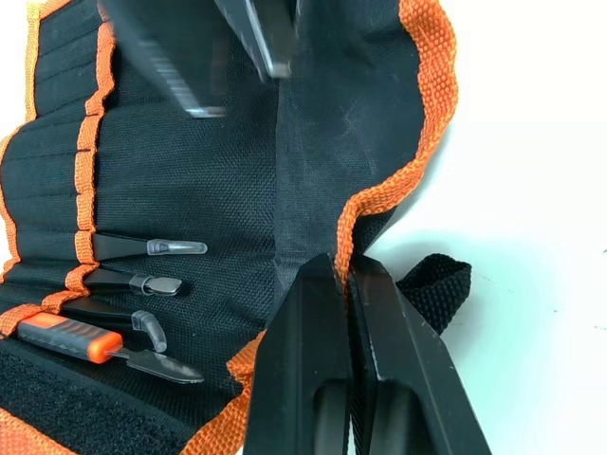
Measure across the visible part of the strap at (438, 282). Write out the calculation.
Real span ≈ 1.4 cm
Edges: (420, 262), (460, 307)
Span in pixels = sqrt((460 - 420)^2 + (307 - 262)^2) = 60 px
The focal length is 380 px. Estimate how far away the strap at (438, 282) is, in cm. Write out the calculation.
Depth = focal length * real span / span in pixels = 380 * 1.4 / 60 = 8.9 cm
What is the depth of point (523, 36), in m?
0.09
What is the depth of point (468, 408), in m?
0.06
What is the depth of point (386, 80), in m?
0.10
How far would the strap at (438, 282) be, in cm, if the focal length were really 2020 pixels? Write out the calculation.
Depth = focal length * real span / span in pixels = 2020 * 1.4 / 60 = 47.1 cm
